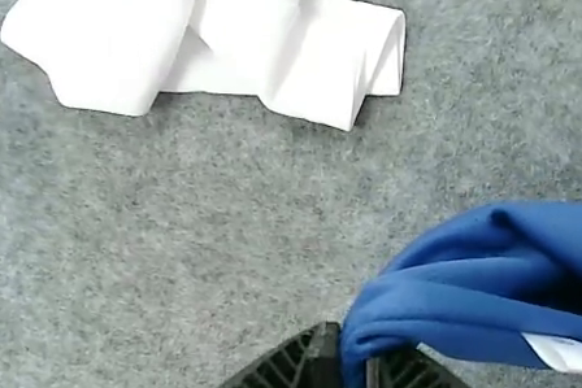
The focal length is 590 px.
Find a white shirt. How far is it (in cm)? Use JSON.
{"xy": [187, 24], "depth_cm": 19.8}
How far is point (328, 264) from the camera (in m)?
0.224
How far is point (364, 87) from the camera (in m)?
0.207
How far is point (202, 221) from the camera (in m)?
0.227
